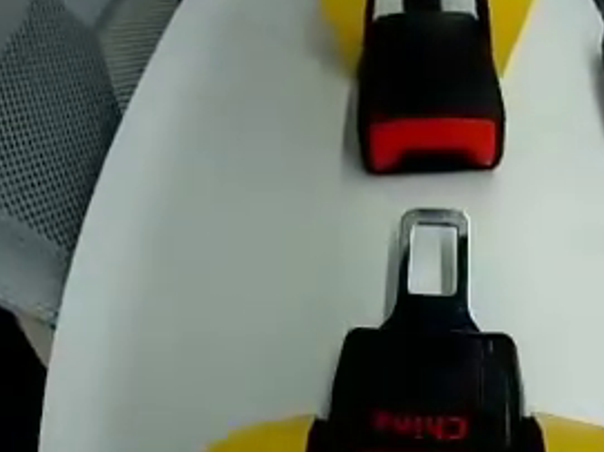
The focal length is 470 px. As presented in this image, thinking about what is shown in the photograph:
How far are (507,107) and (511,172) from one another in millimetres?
34

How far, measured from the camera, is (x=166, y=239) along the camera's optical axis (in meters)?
0.181

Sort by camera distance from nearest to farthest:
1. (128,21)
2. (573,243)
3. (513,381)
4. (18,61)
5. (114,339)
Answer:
(513,381) < (573,243) < (114,339) < (18,61) < (128,21)

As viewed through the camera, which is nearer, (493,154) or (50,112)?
(493,154)

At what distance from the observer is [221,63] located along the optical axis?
0.231 meters

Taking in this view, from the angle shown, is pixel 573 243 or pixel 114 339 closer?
pixel 573 243

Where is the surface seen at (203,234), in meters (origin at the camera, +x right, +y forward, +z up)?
(-0.038, 0.178, -0.003)

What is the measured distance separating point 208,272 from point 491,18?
145 mm

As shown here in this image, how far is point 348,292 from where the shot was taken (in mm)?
153

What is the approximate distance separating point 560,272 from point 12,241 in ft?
0.705

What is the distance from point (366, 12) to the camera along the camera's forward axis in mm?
173

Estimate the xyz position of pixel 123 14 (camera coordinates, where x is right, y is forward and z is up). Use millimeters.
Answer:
(-129, 287, 141)

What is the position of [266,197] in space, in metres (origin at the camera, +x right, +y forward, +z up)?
(-0.014, 0.181, 0.011)

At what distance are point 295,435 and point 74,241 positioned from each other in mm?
159

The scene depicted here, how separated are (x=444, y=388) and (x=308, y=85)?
0.486ft

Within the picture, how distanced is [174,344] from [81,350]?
43mm

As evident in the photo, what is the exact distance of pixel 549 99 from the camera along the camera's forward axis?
17.6cm

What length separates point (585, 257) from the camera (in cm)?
13.9

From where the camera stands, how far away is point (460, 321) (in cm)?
12.7

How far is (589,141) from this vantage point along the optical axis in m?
0.161

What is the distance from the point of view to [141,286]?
0.173 metres

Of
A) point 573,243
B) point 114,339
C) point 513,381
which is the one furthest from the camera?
point 114,339

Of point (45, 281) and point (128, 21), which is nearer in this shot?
point (45, 281)
